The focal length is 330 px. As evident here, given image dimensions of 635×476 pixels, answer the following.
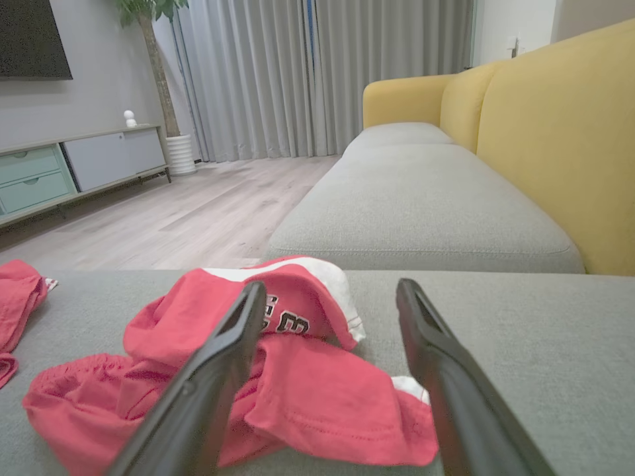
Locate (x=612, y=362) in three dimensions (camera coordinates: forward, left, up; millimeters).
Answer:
(222, -219, -92)

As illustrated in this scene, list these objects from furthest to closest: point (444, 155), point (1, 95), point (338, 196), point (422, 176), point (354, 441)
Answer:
point (1, 95) > point (444, 155) > point (422, 176) > point (338, 196) > point (354, 441)

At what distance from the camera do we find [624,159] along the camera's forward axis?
1.502 feet

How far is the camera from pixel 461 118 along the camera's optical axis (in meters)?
1.614

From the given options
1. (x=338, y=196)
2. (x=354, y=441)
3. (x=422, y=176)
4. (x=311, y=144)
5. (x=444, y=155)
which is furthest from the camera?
(x=311, y=144)

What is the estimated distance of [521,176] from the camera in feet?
2.766

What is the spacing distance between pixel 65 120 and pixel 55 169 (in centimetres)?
63.9

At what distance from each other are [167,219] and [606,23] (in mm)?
2135

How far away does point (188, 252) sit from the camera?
1459 millimetres

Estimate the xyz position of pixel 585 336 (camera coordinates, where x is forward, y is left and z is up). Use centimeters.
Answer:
(25.2, -22.1, -8.0)

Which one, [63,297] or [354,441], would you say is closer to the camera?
[354,441]

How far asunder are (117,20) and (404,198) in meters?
3.367

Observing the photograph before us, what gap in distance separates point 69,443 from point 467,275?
0.379m

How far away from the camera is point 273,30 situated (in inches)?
131.20

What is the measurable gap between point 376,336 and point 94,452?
204mm

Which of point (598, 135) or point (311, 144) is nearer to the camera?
point (598, 135)

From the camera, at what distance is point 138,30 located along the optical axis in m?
3.100

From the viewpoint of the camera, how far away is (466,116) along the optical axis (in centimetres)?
150.3

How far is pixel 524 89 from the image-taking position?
0.898 m

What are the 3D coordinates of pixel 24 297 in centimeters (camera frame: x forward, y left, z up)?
(33.6, 30.6, -6.2)

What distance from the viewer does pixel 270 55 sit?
3.422 m

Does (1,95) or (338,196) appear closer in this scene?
(338,196)

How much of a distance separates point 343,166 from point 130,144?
212.6 cm
